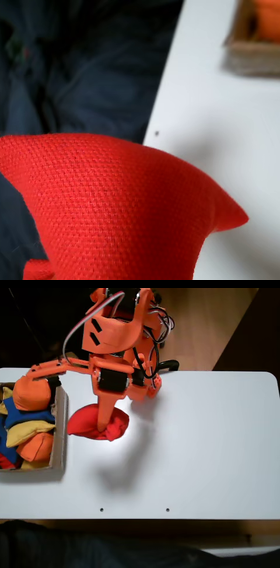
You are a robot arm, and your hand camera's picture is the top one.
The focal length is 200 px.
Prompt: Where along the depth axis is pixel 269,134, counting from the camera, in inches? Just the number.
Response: 10.0

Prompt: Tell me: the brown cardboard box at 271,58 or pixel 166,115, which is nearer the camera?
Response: brown cardboard box at 271,58

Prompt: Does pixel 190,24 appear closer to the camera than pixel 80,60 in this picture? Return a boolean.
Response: true

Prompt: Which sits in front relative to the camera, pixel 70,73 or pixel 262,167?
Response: pixel 262,167

